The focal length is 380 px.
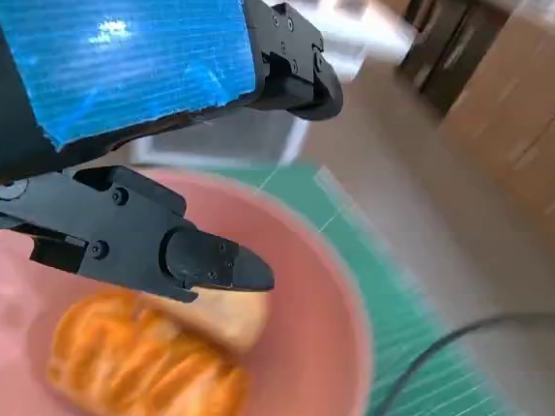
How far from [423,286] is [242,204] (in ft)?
4.715

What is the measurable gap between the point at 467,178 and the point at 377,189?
0.758m

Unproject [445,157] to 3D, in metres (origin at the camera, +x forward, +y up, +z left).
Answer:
(2.457, 0.326, -1.075)

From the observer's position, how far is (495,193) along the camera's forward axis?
2.271m

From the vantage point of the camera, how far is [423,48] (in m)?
2.903

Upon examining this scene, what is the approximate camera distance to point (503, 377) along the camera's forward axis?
131.1 centimetres

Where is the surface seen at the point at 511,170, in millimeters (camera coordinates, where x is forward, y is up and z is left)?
(2245, 218, -1371)

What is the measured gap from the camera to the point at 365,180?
77.15 inches

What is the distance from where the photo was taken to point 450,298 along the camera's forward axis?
1.505m

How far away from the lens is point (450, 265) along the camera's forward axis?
165.0cm

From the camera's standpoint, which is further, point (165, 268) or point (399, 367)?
point (399, 367)

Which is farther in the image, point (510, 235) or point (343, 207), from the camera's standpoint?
point (510, 235)

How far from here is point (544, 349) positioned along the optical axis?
4.808 ft

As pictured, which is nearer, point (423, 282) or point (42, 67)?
point (42, 67)

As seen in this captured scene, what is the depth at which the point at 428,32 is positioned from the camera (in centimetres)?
286.6

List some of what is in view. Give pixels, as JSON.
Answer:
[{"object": "bowl", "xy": [330, 308]}, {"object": "pale roll", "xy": [237, 313]}]

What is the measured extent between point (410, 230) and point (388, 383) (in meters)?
1.546

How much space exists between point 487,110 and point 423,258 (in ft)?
4.361
